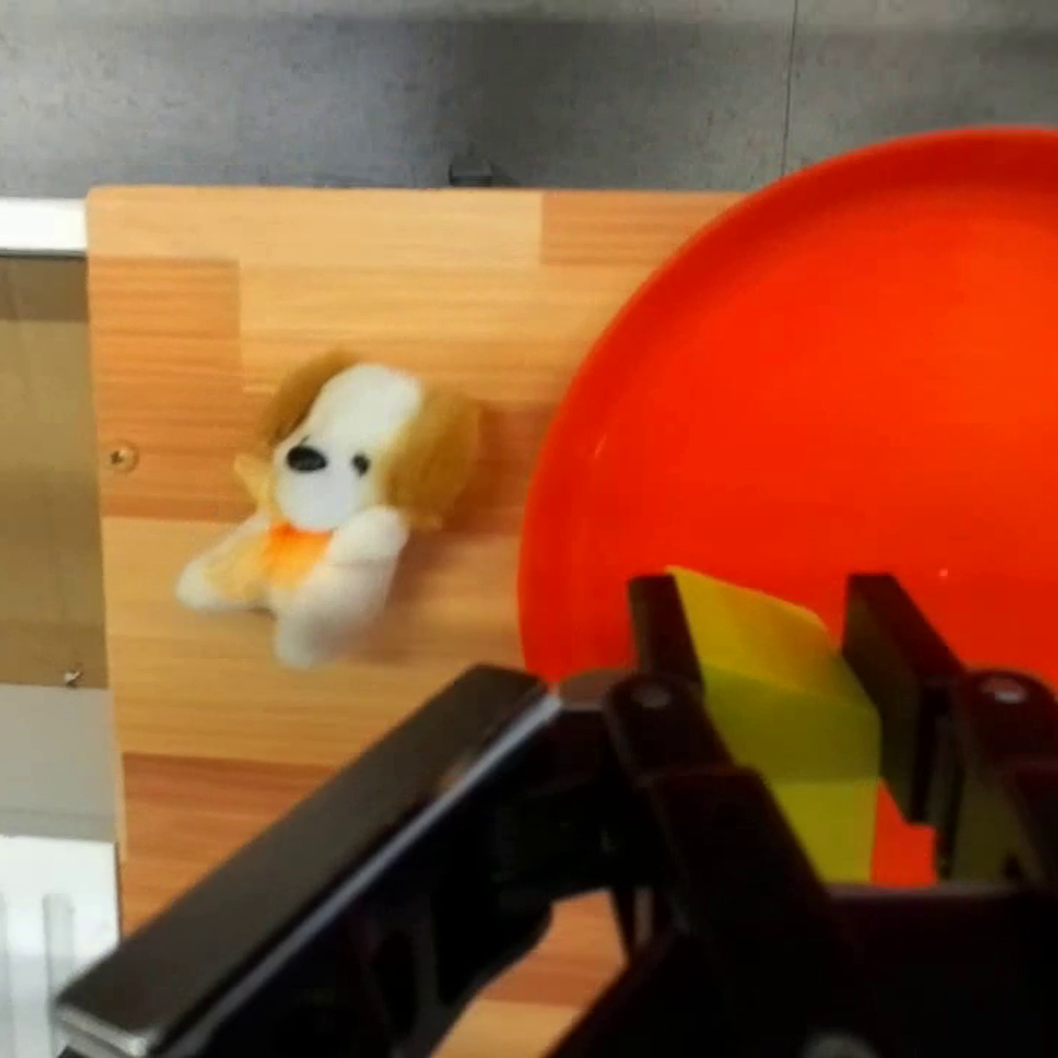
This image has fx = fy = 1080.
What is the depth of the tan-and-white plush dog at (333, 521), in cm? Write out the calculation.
Real span ≈ 6.1 cm
Edges: (274, 625), (417, 375)
Span in the image = √((417 − 274)² + (625 − 375)²) = 288 px
Distance = focal length × real span ÷ span in the image = 1080 × 6.1 ÷ 288 = 22.9 cm
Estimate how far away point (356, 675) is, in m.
0.264
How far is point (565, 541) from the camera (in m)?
0.238
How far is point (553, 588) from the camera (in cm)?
23.8
